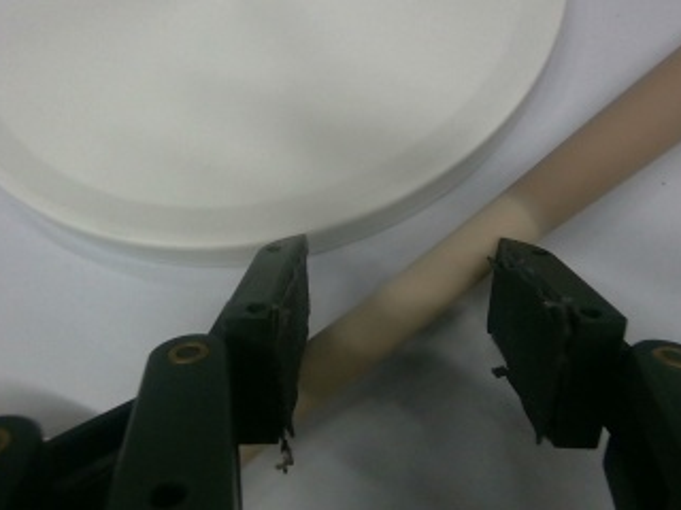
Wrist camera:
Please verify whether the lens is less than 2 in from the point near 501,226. No.
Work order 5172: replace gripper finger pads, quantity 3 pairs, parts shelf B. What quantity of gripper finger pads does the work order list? 3 pairs
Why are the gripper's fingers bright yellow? They aren't bright yellow; the fingers are dark, close to black.
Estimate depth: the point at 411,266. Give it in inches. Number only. 4.3
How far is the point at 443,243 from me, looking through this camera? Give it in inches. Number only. 3.9
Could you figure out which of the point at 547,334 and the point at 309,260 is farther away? point at 309,260
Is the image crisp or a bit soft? The image is a bit soft and grainy, with fine details blurred.
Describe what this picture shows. Two dark gripper fingers are open around a tan rod on a white surface, with a round white disc-like object behind them.
